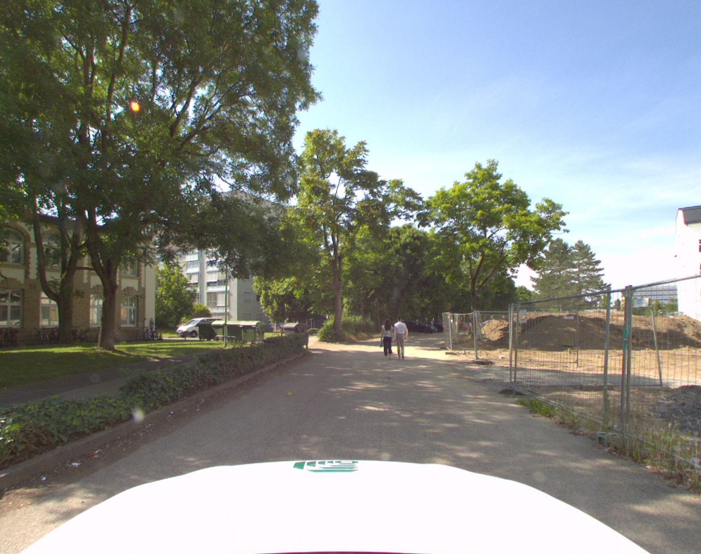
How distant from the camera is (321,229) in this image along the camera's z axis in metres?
24.9

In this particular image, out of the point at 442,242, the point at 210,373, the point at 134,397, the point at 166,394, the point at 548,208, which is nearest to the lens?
the point at 134,397

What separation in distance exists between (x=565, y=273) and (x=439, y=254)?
2365 inches

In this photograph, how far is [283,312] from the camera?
138 ft

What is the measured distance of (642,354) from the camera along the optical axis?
17.9 m

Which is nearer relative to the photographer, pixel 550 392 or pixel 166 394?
pixel 166 394

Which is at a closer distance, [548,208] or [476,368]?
[476,368]

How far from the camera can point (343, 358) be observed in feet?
53.7

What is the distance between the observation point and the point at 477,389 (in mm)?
9337

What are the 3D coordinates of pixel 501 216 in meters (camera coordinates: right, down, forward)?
(8.68, -3.42, 24.43)

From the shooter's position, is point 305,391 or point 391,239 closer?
point 305,391

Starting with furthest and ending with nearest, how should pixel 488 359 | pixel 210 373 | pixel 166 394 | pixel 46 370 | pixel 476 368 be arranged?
pixel 488 359 → pixel 476 368 → pixel 46 370 → pixel 210 373 → pixel 166 394

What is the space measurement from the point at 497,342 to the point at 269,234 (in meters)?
17.3

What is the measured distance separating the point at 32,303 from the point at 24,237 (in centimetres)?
383

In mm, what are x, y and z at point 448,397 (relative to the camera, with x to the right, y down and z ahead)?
(1962, 2426, 8107)

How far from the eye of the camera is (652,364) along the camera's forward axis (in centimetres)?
1495

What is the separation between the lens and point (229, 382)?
28.0ft

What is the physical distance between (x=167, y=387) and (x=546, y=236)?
24.2m

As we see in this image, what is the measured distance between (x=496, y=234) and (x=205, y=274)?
142 ft

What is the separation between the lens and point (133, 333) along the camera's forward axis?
2741 centimetres

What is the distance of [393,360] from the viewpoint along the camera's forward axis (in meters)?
15.9

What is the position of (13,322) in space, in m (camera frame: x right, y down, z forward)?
(-20.01, 2.65, 22.11)

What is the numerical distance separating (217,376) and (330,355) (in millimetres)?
9469
